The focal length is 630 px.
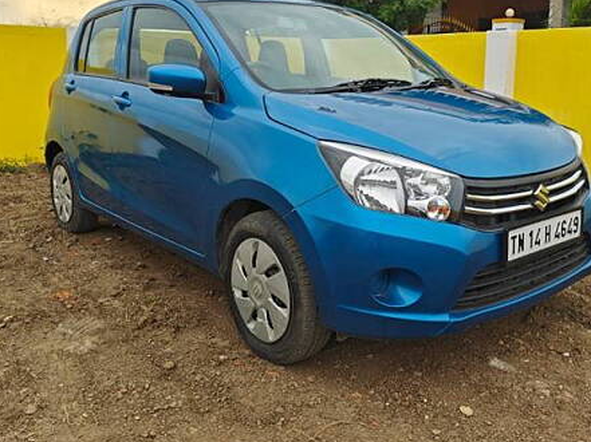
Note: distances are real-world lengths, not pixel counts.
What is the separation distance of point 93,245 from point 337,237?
2.69m

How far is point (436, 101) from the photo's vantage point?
2.87 meters

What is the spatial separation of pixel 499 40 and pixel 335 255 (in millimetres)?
4827

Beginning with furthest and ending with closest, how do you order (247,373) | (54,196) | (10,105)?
1. (10,105)
2. (54,196)
3. (247,373)

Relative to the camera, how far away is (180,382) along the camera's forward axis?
2.70 m

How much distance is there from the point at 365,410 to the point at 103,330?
4.70ft

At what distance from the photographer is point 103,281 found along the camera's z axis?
3.82m

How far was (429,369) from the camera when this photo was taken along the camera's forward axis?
270cm

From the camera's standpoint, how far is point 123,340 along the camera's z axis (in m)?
3.08

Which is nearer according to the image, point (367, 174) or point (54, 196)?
point (367, 174)

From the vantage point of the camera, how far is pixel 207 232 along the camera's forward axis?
9.63 ft

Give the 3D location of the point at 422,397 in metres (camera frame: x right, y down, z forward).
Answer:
(0.51, 0.70, 2.52)

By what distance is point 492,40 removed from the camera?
20.8ft

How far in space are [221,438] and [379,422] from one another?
22.8 inches

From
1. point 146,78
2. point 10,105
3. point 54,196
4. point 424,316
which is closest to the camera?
point 424,316

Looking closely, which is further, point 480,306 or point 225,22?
point 225,22

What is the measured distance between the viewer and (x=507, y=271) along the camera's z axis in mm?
2372

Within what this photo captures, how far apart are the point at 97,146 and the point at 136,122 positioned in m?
0.60

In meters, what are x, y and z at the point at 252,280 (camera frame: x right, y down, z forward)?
(-0.18, 0.25, 2.69)

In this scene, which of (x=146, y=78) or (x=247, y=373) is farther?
(x=146, y=78)

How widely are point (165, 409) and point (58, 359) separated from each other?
27.4 inches

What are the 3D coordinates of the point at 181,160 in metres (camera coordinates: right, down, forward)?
(-0.54, -0.29, 3.04)

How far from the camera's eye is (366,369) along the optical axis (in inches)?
107
